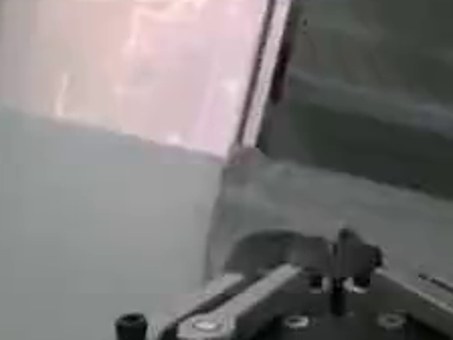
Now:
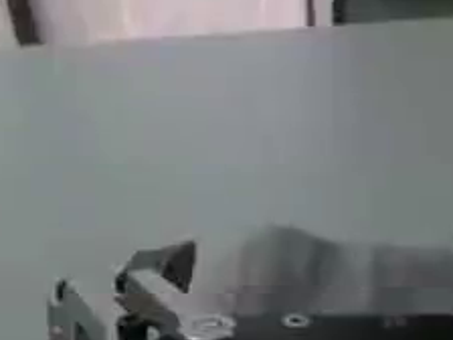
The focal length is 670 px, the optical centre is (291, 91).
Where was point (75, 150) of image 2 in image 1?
[11, 196]
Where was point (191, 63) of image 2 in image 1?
[122, 156]
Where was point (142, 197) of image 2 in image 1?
[56, 244]
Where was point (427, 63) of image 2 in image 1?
[306, 209]
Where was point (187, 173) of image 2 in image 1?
[95, 236]
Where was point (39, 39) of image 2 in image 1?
out of view
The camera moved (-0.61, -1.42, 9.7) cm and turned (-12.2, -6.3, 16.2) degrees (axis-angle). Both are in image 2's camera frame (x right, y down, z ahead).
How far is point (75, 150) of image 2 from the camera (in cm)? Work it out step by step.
In image 1: (11, 196)
Lens distortion: small
Without the rotation = (11, 196) rotated by (12.2, 6.3, -16.2) degrees = (116, 113)
Disparity in x = 116 - 75 = 41 px
Pixels from centre = 116 - 291 = -175 px
Depth = (focal length * move right - pixels from centre * move ahead) / disparity = (670 * (-0.61) - (-175) * 9.7) / 41 = (-408.7 - (-1697.5)) / 41 = 1288.8 / 41 = 31.4 cm
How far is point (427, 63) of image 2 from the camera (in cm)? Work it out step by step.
In image 1: (306, 209)
Lens distortion: small
Without the rotation = (306, 209) rotated by (12.2, 6.3, -16.2) degrees = (391, 48)
Disparity in x = 391 - 427 = -36 px
Pixels from centre = 391 - 291 = 100 px
Depth = (focal length * move right - pixels from centre * move ahead) / disparity = (670 * (-0.61) - 100 * 9.7) / (-36) = (-408.7 - 970) / (-36) = -1378.7 / (-36) = 38.3 cm
